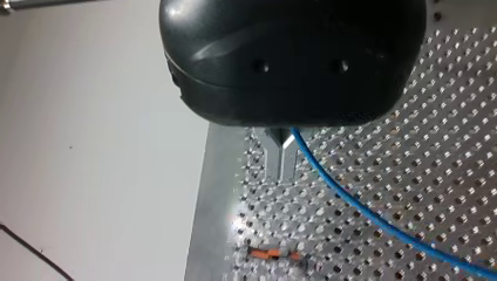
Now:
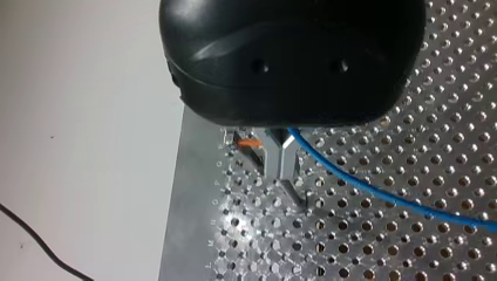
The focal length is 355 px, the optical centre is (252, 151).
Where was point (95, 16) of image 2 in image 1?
[123, 69]
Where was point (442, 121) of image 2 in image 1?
[426, 202]
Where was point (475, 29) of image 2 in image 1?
[460, 119]
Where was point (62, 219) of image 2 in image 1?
[92, 259]
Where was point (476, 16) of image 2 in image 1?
[463, 106]
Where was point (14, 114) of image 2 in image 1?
[49, 156]
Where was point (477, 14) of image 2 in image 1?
[464, 104]
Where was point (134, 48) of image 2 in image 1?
[158, 104]
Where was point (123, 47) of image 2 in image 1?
[149, 102]
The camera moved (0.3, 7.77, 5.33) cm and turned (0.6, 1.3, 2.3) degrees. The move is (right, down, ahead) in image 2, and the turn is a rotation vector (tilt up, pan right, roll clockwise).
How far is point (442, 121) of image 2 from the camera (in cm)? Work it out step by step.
Same point in image 1: (426, 202)
Lens distortion: small
Without the rotation = (426, 202) rotated by (-0.6, -1.3, -2.3) degrees = (418, 198)
Disparity in y = 198 - 121 = 77 px
Pixels from centre = 198 - 151 = 47 px
Depth = (focal length * move down - pixels from centre * move ahead) / disparity = (355 * 7.77 - 47 * 5.33) / 77 = (2758.35 - 250.51) / 77 = 2507.84 / 77 = 32.6 cm
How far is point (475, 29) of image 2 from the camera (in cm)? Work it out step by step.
Same point in image 1: (460, 119)
Lens distortion: small
Without the rotation = (460, 119) rotated by (-0.6, -1.3, -2.3) degrees = (448, 115)
Disparity in y = 115 - 29 = 86 px
Pixels from centre = 115 - 151 = -36 px
Depth = (focal length * move down - pixels from centre * move ahead) / disparity = (355 * 7.77 - (-36) * 5.33) / 86 = (2758.35 - (-191.88)) / 86 = 2950.23 / 86 = 34.3 cm
